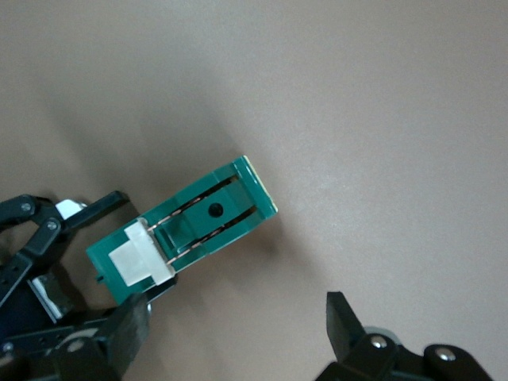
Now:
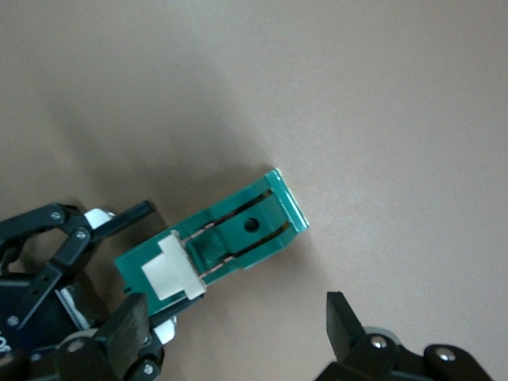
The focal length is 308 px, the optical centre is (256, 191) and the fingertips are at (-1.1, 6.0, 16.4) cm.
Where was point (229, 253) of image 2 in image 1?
[197, 239]
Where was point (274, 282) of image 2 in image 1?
[247, 269]
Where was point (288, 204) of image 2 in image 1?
[256, 190]
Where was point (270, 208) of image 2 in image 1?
[235, 193]
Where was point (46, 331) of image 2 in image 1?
[18, 320]
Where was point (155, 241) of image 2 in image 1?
[123, 229]
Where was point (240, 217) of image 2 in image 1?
[204, 203]
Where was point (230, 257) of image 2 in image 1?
[198, 243]
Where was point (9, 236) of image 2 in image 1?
out of view
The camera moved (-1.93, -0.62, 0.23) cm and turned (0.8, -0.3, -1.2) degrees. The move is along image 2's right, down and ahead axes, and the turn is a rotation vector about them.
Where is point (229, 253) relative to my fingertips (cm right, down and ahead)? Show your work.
In image 1: (197, 239)
Lens distortion: small
Corrected for the turn = (197, 239) rotated by (-0.8, 0.3, 1.2) degrees = (198, 242)
Parallax in x = 198 − 229 = -31 px
Pixels from centre = 198 − 256 = -58 px
Depth = (focal length × move right − pixels from centre × move ahead) / parallax = (308 × (-1.93) − (-58) × 0.23) / (-31) = (-594.44 − (-13.34)) / (-31) = -581.1 / (-31) = 18.7 cm
Right of the camera = (x − centre x) × depth / focal length = (229 − 256) × 18.7 / 308 = -1.6 cm
Down from the camera = (y − centre y) × depth / focal length = (253 − 191) × 18.7 / 308 = 3.8 cm
Offset = (right, down, depth) − fingertips = (-1.6, 3.8, 18.7) − (-1.1, 6.0, 16.4) = (-0.5, -2.2, 2.3) cm
Between the fingers? no
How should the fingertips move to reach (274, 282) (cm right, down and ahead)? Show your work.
In image 1: (247, 269)
Lens distortion: small
Corrected for the turn = (247, 269) rotated by (-0.8, 0.3, 1.2) degrees = (247, 273)
Parallax in x = 247 − 274 = -27 px
Pixels from centre = 247 − 256 = -9 px
Depth = (focal length × move right − pixels from centre × move ahead) / parallax = (308 × (-1.93) − (-9) × 0.23) / (-27) = (-594.44 − (-2.07)) / (-27) = -592.37 / (-27) = 21.9 cm
Right of the camera = (x − centre x) × depth / focal length = (274 − 256) × 21.9 / 308 = 1.3 cm
Down from the camera = (y − centre y) × depth / focal length = (282 − 191) × 21.9 / 308 = 6.5 cm
Offset = (right, down, depth) − fingertips = (1.3, 6.5, 21.9) − (-1.1, 6.0, 16.4) = (2.4, 0.5, 5.5) cm
Between the fingers? no
